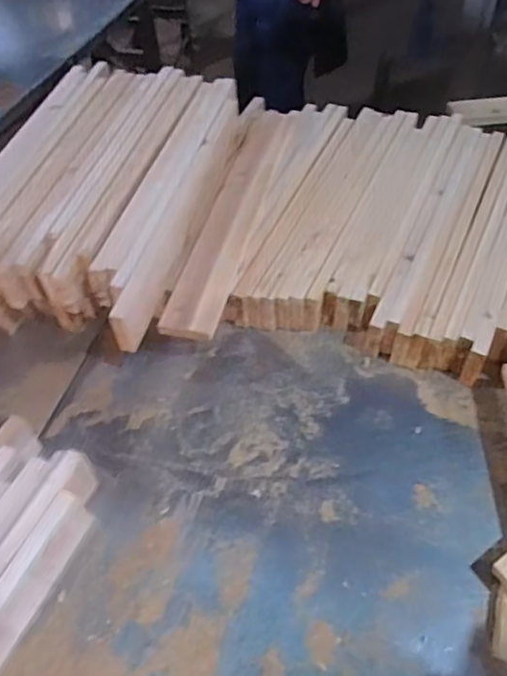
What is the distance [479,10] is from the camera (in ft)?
6.391

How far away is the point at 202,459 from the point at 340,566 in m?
0.205

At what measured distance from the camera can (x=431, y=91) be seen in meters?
2.373

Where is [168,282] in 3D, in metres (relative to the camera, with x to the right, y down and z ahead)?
(-0.118, -0.076, 0.795)

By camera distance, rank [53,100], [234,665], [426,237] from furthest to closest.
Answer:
[53,100], [426,237], [234,665]

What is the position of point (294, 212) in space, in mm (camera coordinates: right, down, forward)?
(64, -196, 892)

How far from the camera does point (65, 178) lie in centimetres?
86.5

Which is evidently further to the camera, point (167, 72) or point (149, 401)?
point (167, 72)

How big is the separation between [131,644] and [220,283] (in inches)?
17.52

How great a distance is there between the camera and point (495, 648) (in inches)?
22.20

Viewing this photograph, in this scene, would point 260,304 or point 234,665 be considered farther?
point 260,304

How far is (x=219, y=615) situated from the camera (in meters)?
0.594

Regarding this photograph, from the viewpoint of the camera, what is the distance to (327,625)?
586mm

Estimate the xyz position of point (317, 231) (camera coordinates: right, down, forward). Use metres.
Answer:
(0.097, -0.161, 0.865)

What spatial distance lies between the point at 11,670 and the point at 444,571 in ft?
1.476

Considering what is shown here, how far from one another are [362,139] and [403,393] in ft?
1.618

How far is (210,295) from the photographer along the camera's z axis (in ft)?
2.545

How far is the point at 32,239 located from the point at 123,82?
0.414 m

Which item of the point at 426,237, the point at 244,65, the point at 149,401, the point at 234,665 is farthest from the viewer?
the point at 244,65

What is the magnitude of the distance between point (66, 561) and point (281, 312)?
41.0cm

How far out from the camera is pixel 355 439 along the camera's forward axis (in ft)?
2.368

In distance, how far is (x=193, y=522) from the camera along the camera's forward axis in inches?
26.05

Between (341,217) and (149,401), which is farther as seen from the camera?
(341,217)
